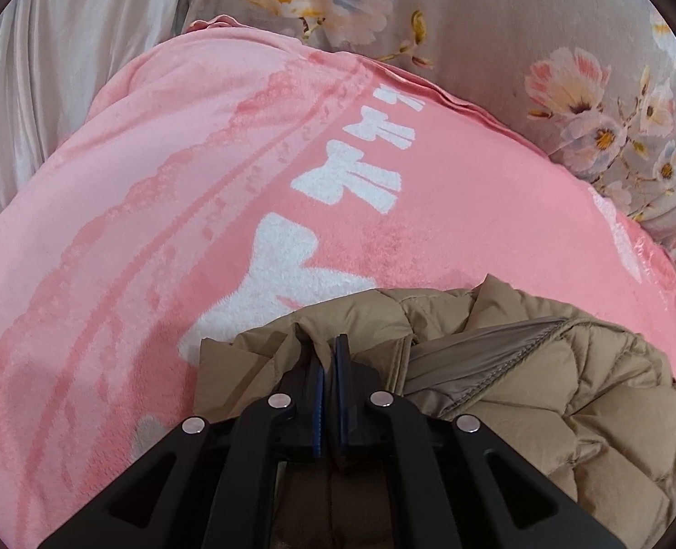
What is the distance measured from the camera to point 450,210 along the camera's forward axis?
0.263 meters

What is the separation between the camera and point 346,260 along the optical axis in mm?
188

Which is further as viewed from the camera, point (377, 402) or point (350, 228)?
point (350, 228)

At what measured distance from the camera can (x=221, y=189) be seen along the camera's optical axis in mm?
207

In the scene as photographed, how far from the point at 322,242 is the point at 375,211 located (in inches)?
2.52

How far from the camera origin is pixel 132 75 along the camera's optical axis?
0.262m

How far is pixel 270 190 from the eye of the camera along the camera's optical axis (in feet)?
0.706

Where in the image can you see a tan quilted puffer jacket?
[535, 378]

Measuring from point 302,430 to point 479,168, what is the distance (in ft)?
1.304

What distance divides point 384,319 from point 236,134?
0.864 feet

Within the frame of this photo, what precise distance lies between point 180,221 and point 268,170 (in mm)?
95

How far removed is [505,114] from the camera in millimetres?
433

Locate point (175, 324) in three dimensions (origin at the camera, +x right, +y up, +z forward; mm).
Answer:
(-89, -27, 133)

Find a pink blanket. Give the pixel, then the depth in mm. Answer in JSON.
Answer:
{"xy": [193, 196], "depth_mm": 196}

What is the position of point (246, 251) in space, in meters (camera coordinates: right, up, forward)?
(-0.059, 0.015, 0.173)

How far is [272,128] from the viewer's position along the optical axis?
11.39 inches

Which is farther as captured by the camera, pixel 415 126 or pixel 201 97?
pixel 415 126

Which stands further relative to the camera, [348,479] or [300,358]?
[300,358]

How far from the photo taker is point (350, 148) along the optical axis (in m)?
0.289
